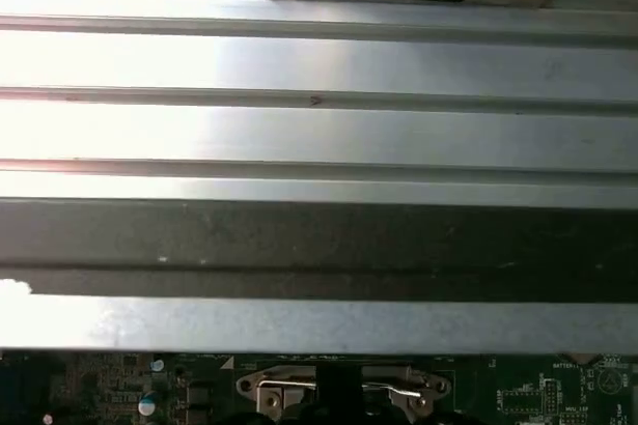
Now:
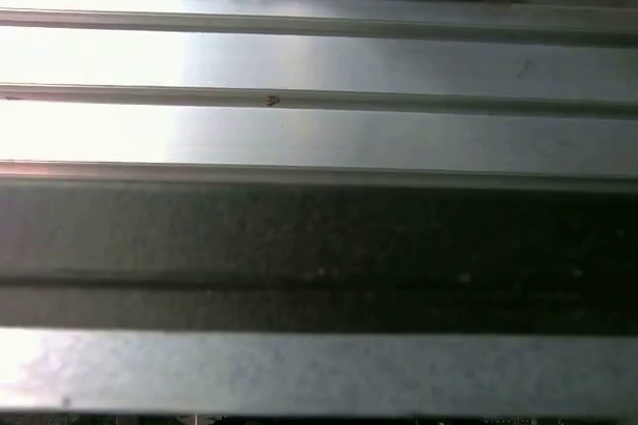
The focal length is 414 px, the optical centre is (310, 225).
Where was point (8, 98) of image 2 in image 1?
[68, 100]
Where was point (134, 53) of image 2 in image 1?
[186, 57]
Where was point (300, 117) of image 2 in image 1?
[342, 117]
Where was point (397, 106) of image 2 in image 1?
[432, 106]
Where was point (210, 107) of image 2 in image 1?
[258, 107]
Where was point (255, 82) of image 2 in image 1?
[300, 84]
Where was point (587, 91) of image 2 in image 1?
[609, 91]
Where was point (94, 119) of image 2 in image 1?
[151, 119]
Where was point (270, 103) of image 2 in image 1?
[312, 103]
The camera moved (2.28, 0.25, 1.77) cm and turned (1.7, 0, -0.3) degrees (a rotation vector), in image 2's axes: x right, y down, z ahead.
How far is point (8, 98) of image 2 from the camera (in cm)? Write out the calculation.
Same point in image 1: (68, 100)
Lens distortion: small
Without the rotation = (68, 100) rotated by (-1.7, 0, 0.3) degrees = (71, 112)
Shift in x = 71 - 8 = 63 px
Pixels from centre = 71 - 310 = -239 px
Depth = (focal length * move right - pixels from centre * move ahead) / shift = (414 * 2.28 - (-239) * 1.77) / 63 = (943.92 - (-423.03)) / 63 = 1366.95 / 63 = 21.7 cm
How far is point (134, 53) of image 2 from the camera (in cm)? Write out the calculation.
Same point in image 1: (186, 57)
Lens distortion: small
Without the rotation = (186, 57) rotated by (-1.7, 0, 0.3) degrees = (188, 71)
Shift in x = 188 - 134 = 54 px
Pixels from centre = 188 - 310 = -122 px
Depth = (focal length * move right - pixels from centre * move ahead) / shift = (414 * 2.28 - (-122) * 1.77) / 54 = (943.92 - (-215.94)) / 54 = 1159.86 / 54 = 21.5 cm
